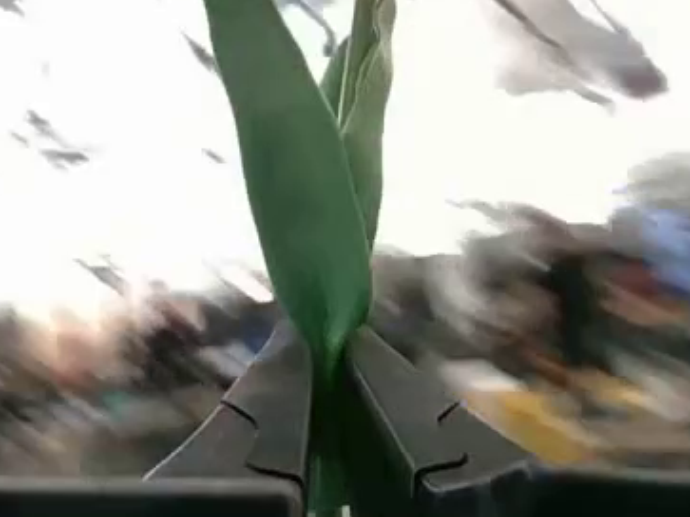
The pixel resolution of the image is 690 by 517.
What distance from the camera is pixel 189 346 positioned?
356.9 cm

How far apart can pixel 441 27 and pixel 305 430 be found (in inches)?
154.56

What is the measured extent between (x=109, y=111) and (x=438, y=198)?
6.513ft

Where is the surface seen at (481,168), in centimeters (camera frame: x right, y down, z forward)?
(80.4, -54.0, 381.4)

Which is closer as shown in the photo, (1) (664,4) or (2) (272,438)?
(2) (272,438)

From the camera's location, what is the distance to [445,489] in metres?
0.057

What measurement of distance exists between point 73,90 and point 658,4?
3240 millimetres

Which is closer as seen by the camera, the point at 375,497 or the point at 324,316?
the point at 375,497

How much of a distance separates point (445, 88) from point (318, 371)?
3.845 meters

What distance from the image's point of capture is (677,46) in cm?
362.4

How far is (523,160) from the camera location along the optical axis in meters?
3.837

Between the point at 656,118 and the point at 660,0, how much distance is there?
2.136ft

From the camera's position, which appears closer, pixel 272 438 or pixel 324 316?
pixel 272 438

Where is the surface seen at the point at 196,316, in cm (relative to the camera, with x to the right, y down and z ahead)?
(-89.4, 34.9, 362.4)

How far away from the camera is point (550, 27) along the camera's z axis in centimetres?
365.0

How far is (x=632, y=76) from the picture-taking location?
147.28 inches

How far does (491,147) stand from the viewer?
381.2cm

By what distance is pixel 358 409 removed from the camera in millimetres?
80

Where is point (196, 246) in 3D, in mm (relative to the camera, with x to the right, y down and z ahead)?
(-907, -74, 3675)

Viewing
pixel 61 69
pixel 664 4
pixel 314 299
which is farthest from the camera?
pixel 664 4

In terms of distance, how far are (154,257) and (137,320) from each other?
1.272 feet

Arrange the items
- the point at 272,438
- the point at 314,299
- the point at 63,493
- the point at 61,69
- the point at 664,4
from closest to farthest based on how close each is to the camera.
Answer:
the point at 63,493
the point at 272,438
the point at 314,299
the point at 61,69
the point at 664,4

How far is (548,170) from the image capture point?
151.69 inches
